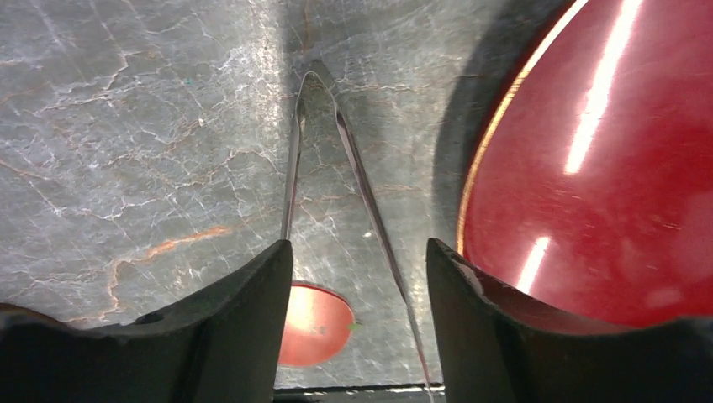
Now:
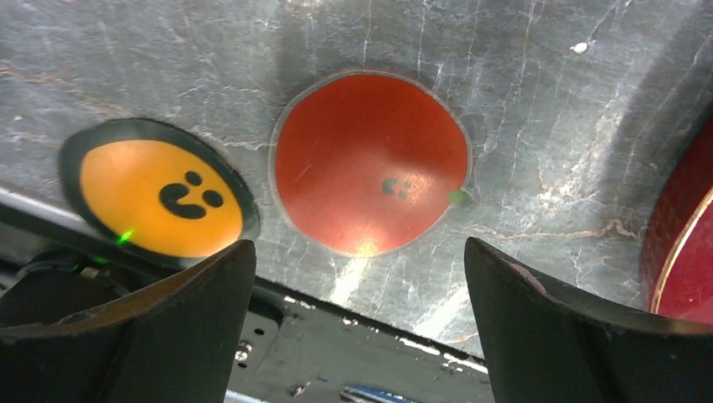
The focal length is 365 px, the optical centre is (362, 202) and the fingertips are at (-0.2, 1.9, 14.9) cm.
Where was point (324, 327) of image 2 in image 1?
[338, 401]
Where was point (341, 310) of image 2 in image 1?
[342, 388]
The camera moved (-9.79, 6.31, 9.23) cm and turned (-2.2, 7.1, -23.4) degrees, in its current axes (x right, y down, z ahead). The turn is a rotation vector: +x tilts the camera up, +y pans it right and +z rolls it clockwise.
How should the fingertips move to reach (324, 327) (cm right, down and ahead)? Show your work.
In image 1: (338, 401)
Lens distortion: small
Corrected for the turn = (338, 401) rotated by (2.2, -7.1, 23.4) degrees = (218, 354)
Parallax in x = 218 − 324 = -106 px
Pixels from centre = 218 − 362 = -144 px
Depth = (focal length × move right − pixels from centre × move ahead) ÷ parallax = (365 × (-9.79) − (-144) × 9.23) ÷ (-106) = (-3573.35 − (-1329.12)) ÷ (-106) = -2244.23 ÷ (-106) = 21.2 cm
Right of the camera = (x − centre x) × depth ÷ focal length = (324 − 362) × 21.2 ÷ 365 = -2.2 cm
Down from the camera = (y − centre y) × depth ÷ focal length = (327 − 202) × 21.2 ÷ 365 = 7.3 cm
From the fingertips = (right, down, depth) − fingertips = (-2.2, 7.3, 21.2) − (-0.2, 1.9, 14.9) = (-2.0, 5.4, 6.3) cm
Between the fingers? no
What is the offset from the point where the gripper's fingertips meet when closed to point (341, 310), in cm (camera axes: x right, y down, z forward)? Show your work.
In image 1: (342, 388)
Lens distortion: small
Corrected for the turn = (342, 388) rotated by (2.2, -7.1, 23.4) degrees = (227, 343)
Parallax in x = 227 − 341 = -114 px
Pixels from centre = 227 − 362 = -135 px
Depth = (focal length × move right − pixels from centre × move ahead) ÷ parallax = (365 × (-9.79) − (-135) × 9.23) ÷ (-114) = (-3573.35 − (-1246.05)) ÷ (-114) = -2327.3 ÷ (-114) = 20.4 cm
Right of the camera = (x − centre x) × depth ÷ focal length = (341 − 362) × 20.4 ÷ 365 = -1.2 cm
Down from the camera = (y − centre y) × depth ÷ focal length = (310 − 202) × 20.4 ÷ 365 = 6.0 cm
From the fingertips = (right, down, depth) − fingertips = (-1.2, 6.0, 20.4) − (-0.2, 1.9, 14.9) = (-1.0, 4.1, 5.5) cm
Between the fingers? no
